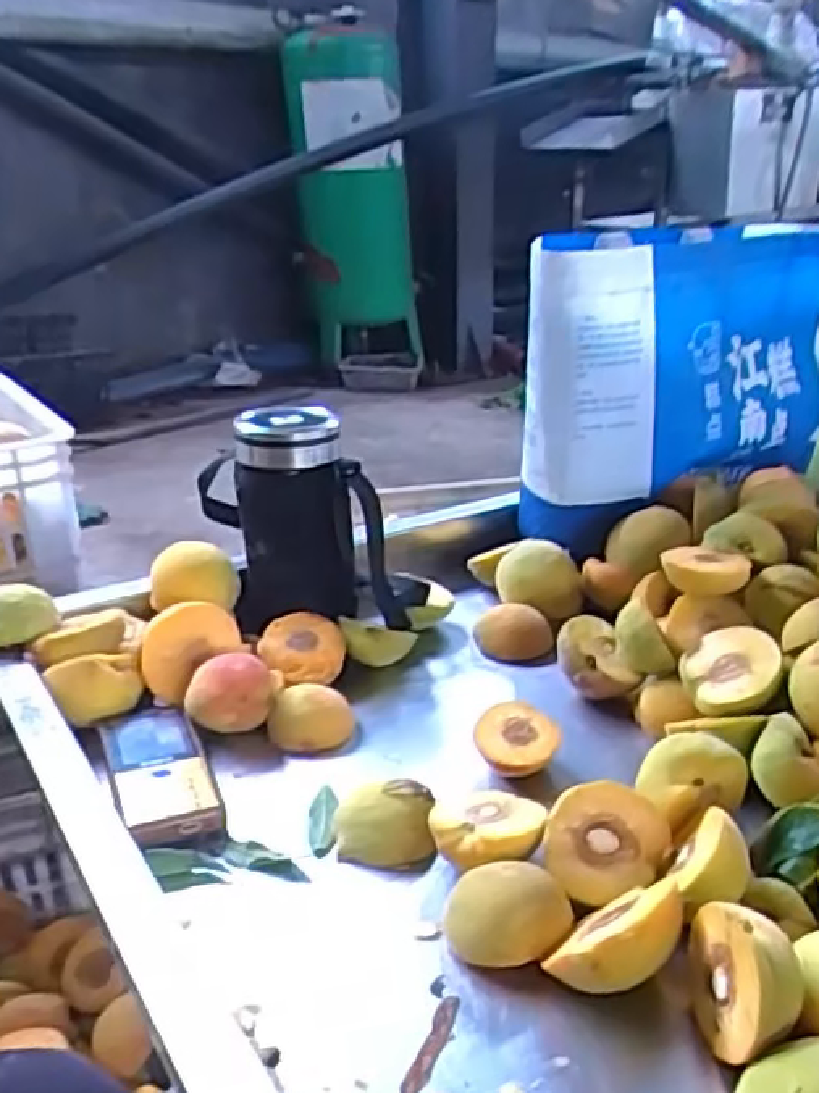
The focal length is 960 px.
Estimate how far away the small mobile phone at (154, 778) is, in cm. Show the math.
Opposite edges: (141, 711), (182, 842)
Physical size across the view ≈ 8.2 cm
Size in the image = √((182 - 141)² + (842 - 711)²) = 137 px
Distance from the camera = focal length × physical size / size in the image = 960 × 8.2 / 137 = 57.5 cm
